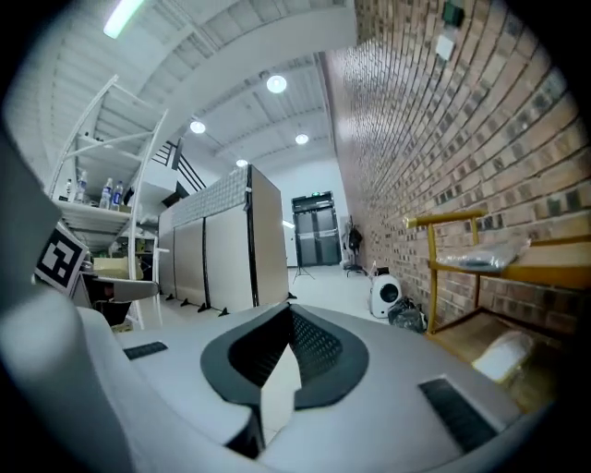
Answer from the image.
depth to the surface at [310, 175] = 607 centimetres
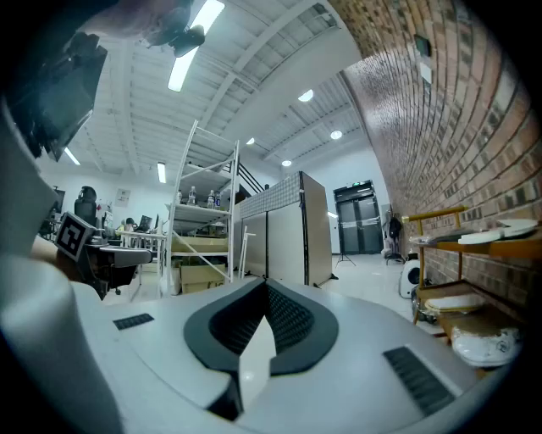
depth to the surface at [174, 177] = 357 centimetres
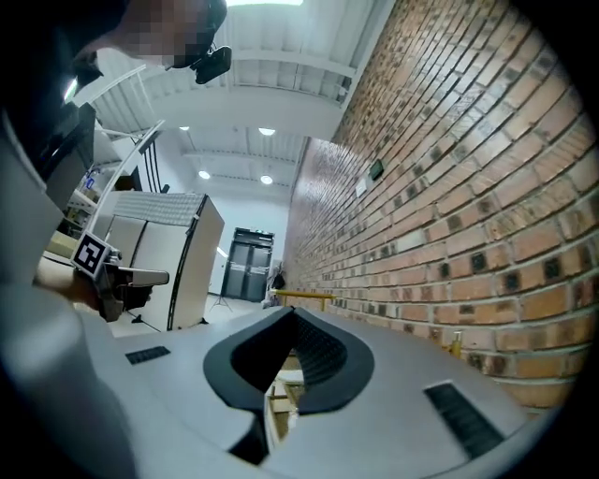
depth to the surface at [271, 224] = 661 centimetres
